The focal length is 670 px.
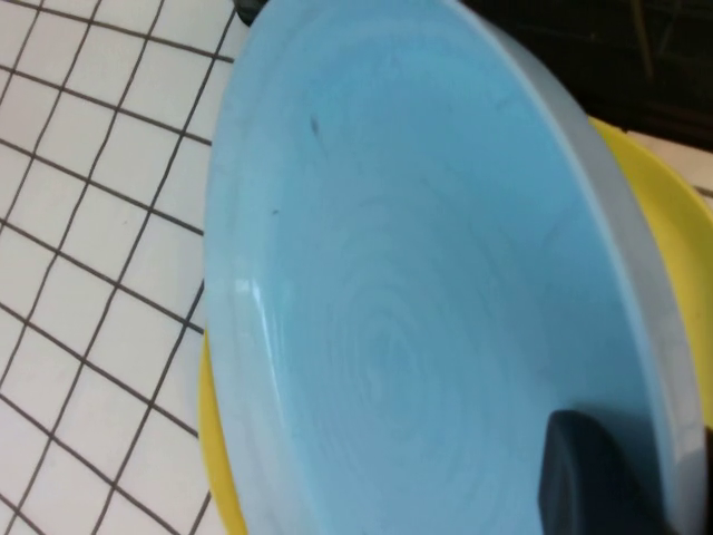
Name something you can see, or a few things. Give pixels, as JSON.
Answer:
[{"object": "yellow plate", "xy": [668, 222]}]

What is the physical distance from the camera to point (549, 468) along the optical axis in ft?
0.36

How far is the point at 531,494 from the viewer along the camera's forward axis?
6.02 inches

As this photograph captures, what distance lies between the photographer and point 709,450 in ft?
0.33

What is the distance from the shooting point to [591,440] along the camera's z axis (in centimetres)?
10.0

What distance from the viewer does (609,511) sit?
0.273ft

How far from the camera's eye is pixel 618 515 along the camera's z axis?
0.08m
